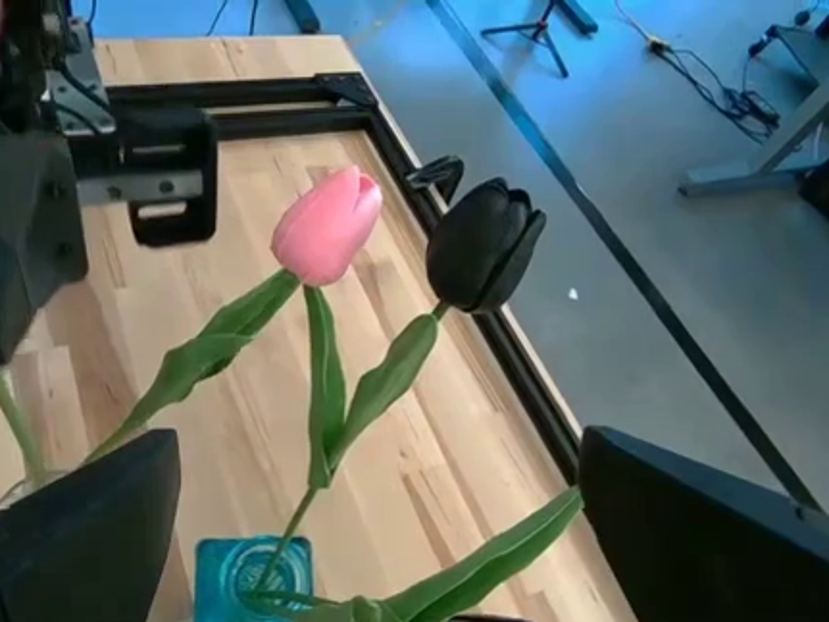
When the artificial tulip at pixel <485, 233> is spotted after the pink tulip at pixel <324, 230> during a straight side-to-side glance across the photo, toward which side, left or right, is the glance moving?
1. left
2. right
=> 2.
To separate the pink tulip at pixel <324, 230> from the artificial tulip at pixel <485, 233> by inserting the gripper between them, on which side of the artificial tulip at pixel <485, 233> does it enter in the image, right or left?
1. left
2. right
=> 1.
